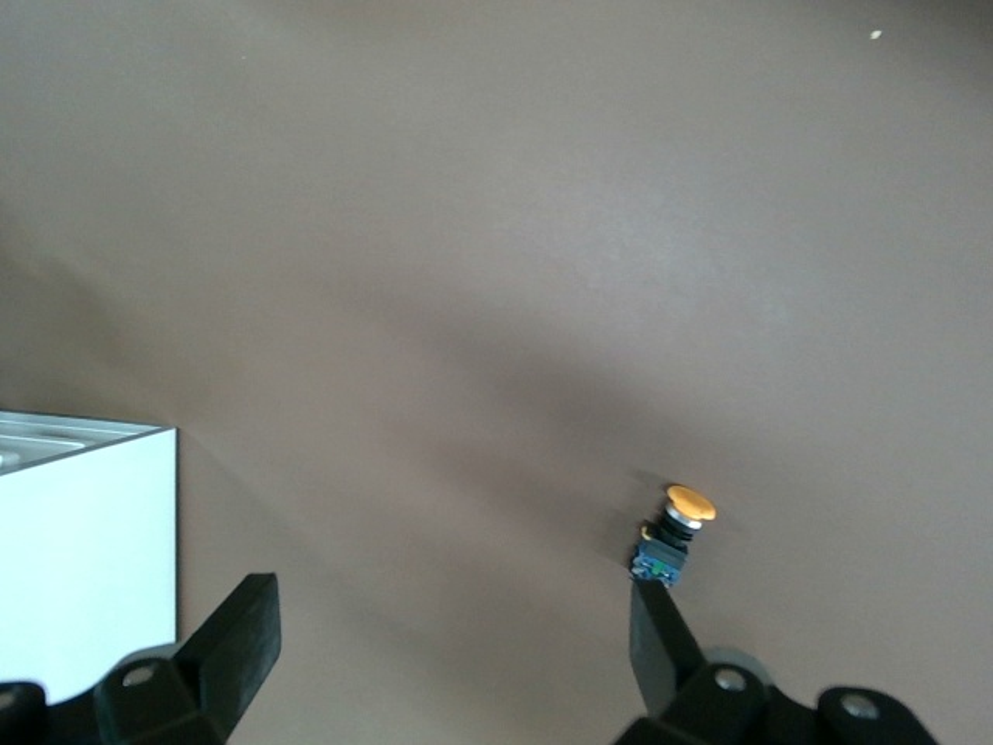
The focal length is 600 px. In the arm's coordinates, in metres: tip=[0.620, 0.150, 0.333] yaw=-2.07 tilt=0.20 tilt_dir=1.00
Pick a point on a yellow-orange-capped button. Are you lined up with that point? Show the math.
Yellow-orange-capped button: at (671, 533)
Going straight down, the gripper lands at: (563, 406)
Offset right in the image ≈ 0.084 m
Offset up in the image ≈ -0.094 m
Image right, in the arm's axes = (cos(yaw), sin(yaw)) = (cos(-2.07), sin(-2.07)) = (-0.479, -0.878)
Image up, in the arm's axes = (-sin(yaw), cos(yaw)) = (0.878, -0.479)
Move = offset right * image right + offset up * image up = 0.084 * (-0.479, -0.878) + (-0.094) * (0.878, -0.479) = (-0.123, -0.029) m
Target = tip + move = (0.620, 0.150) + (-0.123, -0.029) = (0.497, 0.121) m
Distance to move = sqrt((-0.123)^2 + (-0.029)^2) = 0.126 m
Lined up (within 0.02 m)? 0.126 >= 0.02, so no
